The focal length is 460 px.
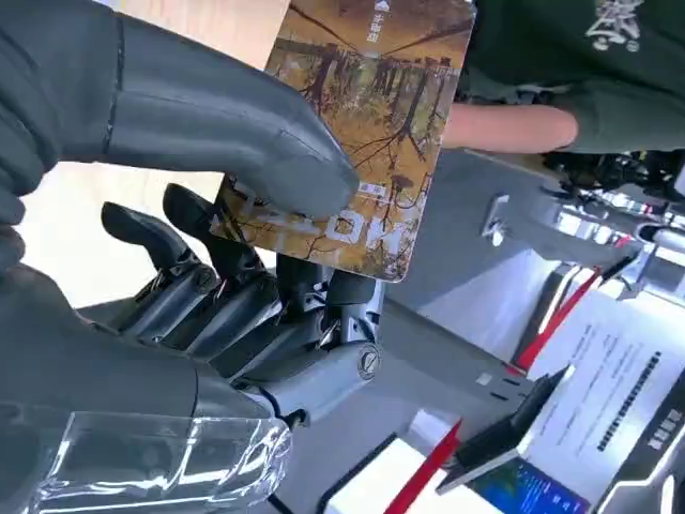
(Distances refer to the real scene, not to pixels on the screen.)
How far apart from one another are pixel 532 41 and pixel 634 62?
16.8cm

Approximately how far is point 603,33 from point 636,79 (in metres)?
0.093

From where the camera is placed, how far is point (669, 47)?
0.721 meters

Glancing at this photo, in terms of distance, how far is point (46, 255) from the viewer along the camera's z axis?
0.326 metres

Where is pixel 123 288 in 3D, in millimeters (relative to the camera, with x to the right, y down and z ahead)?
(-186, 27, 391)

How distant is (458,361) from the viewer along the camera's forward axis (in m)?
1.396

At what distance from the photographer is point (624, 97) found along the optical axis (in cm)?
72.6

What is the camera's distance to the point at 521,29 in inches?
32.21

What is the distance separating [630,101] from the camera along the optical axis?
2.383 feet

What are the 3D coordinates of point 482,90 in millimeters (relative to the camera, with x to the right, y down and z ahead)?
(282, -336, 935)

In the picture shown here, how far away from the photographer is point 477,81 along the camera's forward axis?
0.930 meters

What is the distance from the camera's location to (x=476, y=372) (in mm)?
1357

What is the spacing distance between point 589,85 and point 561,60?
0.093m

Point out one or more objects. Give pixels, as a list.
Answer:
- card (358, 129)
